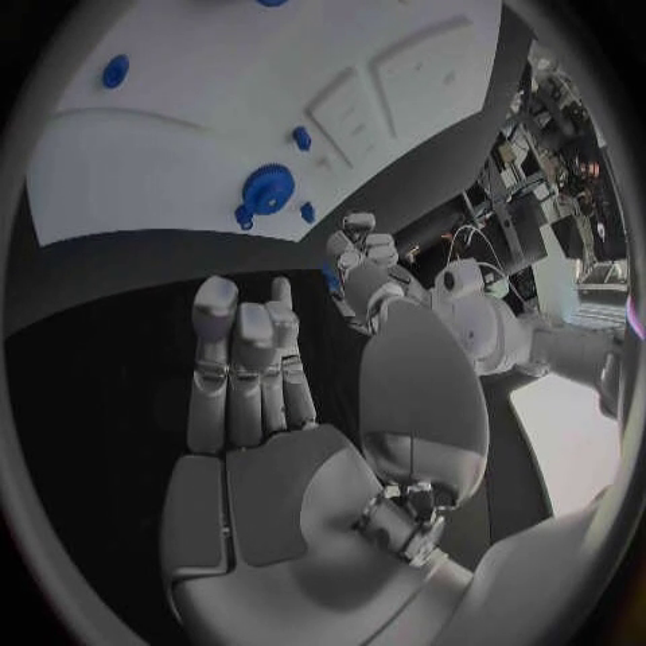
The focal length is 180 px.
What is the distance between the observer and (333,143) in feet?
0.527

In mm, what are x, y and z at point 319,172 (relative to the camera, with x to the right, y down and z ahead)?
(2, -154, 202)

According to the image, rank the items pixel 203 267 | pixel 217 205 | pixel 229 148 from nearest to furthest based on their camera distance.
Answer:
pixel 229 148 < pixel 217 205 < pixel 203 267

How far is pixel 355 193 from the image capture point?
298 mm

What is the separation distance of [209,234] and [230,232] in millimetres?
31

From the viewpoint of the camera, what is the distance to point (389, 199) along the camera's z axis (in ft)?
1.211

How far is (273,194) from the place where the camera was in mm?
175

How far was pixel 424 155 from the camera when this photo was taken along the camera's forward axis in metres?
0.241

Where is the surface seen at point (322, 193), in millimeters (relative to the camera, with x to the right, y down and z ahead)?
(7, -155, 244)

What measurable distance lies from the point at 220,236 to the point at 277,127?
6.03 inches

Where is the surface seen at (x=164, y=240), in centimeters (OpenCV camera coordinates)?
(-18.8, -8.1, 16.5)

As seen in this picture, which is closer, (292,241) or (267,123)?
(267,123)

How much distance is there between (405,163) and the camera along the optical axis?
253 mm

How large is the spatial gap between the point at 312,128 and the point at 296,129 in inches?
0.69

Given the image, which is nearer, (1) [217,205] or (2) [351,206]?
(1) [217,205]

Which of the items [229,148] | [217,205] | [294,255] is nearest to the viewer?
[229,148]

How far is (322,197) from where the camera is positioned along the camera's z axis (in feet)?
0.834

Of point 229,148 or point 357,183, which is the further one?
point 357,183

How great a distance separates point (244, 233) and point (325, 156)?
14.4 centimetres

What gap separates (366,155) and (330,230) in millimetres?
205

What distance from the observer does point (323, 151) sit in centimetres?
17.0

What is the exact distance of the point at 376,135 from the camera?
0.538ft

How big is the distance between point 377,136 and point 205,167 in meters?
0.191
